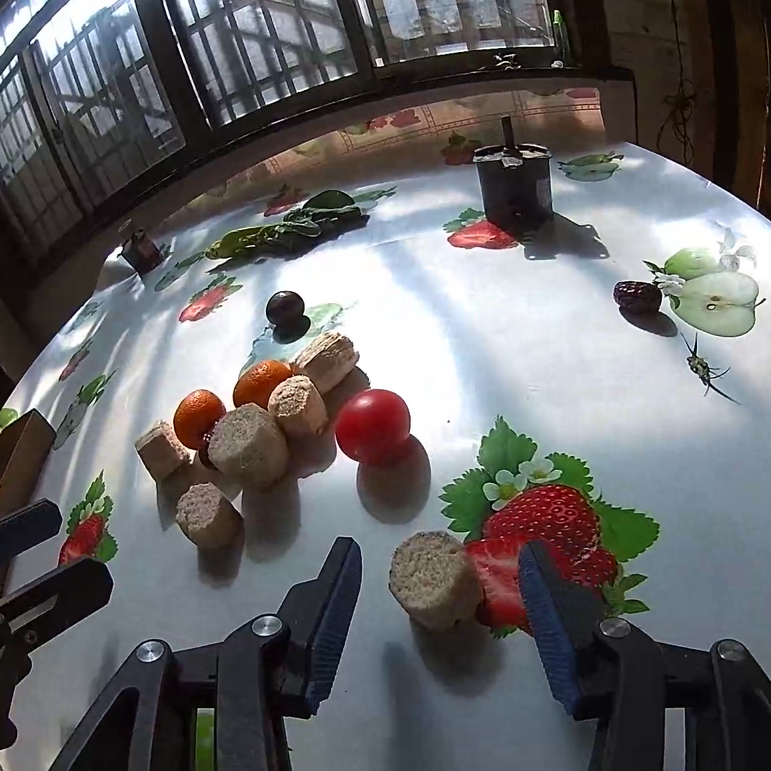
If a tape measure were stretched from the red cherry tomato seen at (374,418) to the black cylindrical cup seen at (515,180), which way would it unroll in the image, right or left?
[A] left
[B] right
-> B
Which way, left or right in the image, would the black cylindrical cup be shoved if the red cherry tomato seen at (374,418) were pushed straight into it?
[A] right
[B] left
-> A
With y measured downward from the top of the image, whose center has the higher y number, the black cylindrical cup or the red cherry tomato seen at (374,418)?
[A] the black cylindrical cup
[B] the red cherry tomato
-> B
